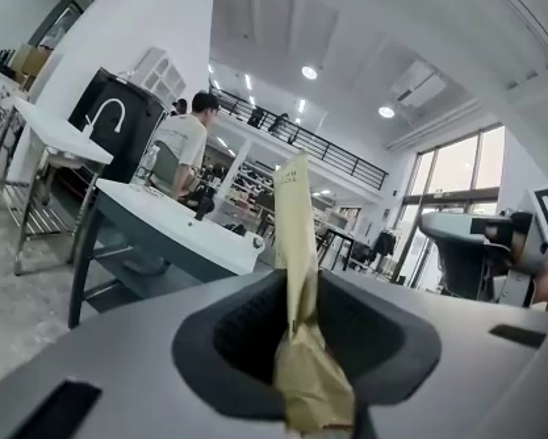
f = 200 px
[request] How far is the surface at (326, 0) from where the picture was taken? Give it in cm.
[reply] 92 centimetres, roughly.
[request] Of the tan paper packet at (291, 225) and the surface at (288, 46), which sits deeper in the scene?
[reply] The more distant is the surface at (288, 46).
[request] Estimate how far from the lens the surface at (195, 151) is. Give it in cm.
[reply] I'd estimate 126 centimetres.
